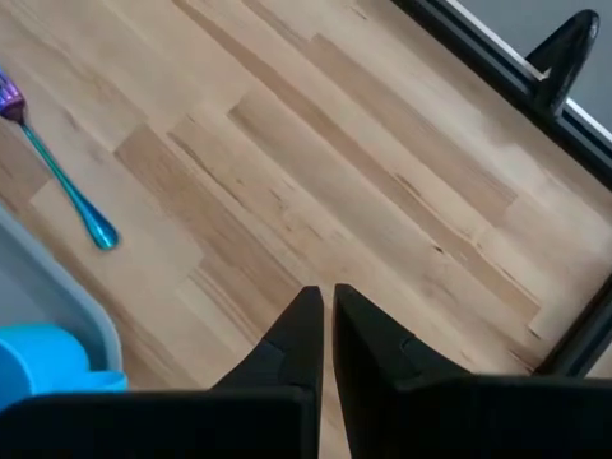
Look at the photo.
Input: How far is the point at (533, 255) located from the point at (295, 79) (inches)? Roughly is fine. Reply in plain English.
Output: Roughly 10 inches in a straight line.
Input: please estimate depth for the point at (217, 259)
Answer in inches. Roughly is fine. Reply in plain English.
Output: It's roughly 13 inches from the lens.
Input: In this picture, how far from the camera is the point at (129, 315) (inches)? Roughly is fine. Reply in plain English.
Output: Its depth is about 13 inches.
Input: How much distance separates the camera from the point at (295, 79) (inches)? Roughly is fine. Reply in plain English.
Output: Depth: 14 inches.
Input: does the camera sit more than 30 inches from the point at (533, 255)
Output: No.
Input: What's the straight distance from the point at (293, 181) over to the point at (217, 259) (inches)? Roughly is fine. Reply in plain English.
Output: About 4 inches apart.
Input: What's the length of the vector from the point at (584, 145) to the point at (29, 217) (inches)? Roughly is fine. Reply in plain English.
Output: About 18 inches apart.
